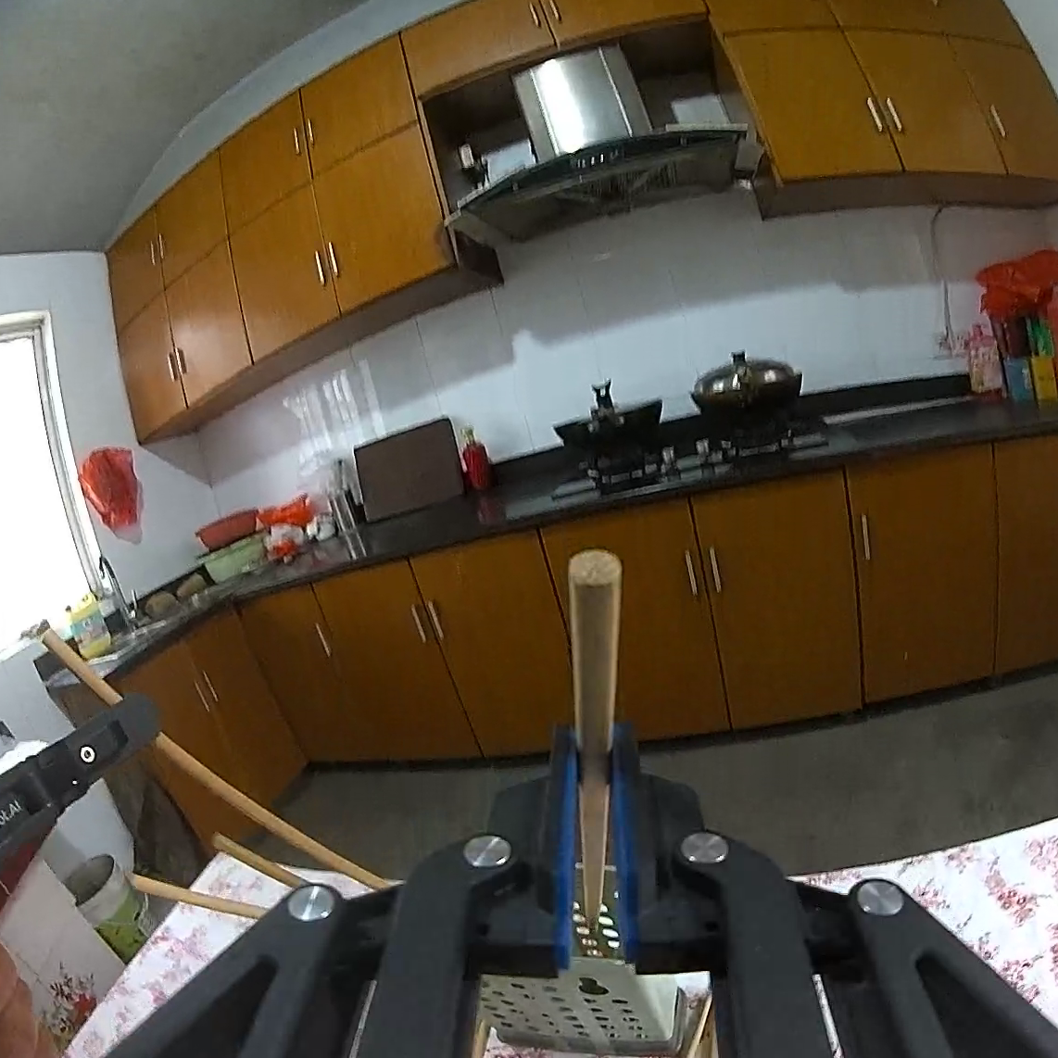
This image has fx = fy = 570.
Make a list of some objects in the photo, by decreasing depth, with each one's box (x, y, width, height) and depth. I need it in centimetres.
wooden cabinet: [314, 561, 165, 200]; 166.1 cm
wooden cabinet: [541, 500, 187, 240]; 148.2 cm
wooden cabinet: [411, 532, 162, 225]; 148.0 cm
wooden cabinet: [230, 187, 109, 173]; 140.2 cm
wooden cabinet: [156, 151, 71, 132]; 134.0 cm
wooden cabinet: [692, 472, 170, 257]; 130.1 cm
wooden cabinet: [313, 124, 139, 189]; 128.4 cm
wooden cabinet: [847, 446, 150, 256]; 120.5 cm
range hood: [448, 44, 299, 202]; 108.2 cm

